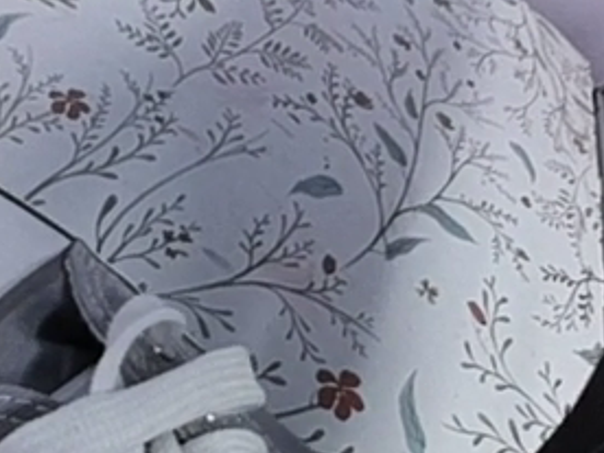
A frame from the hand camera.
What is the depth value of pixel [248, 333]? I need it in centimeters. 21.1 cm or so.
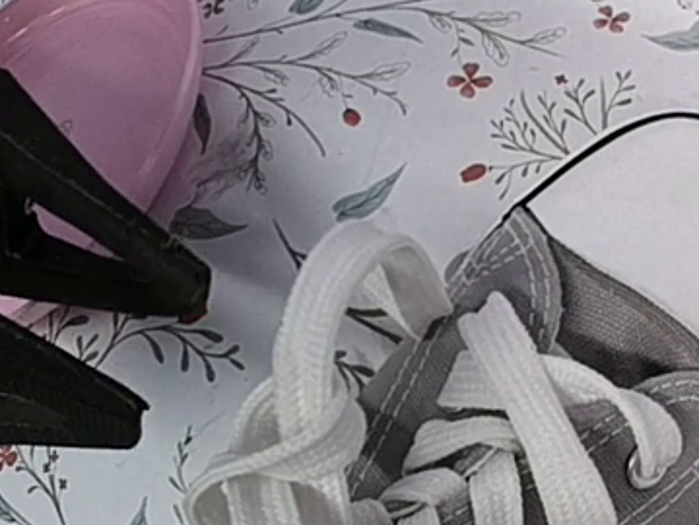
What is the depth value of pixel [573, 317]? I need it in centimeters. 12.8 cm or so.
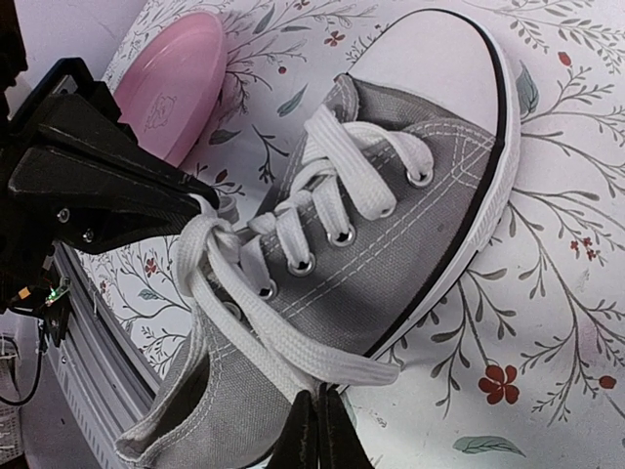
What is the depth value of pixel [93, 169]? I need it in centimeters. 9.9 cm or so.
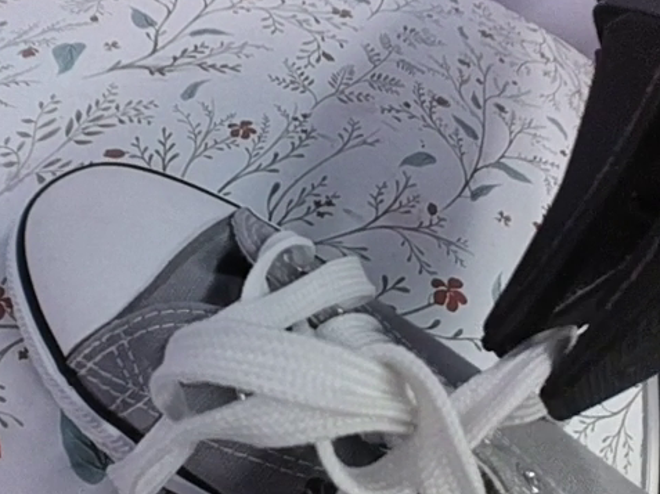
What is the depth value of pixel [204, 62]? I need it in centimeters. 24.6 cm or so.
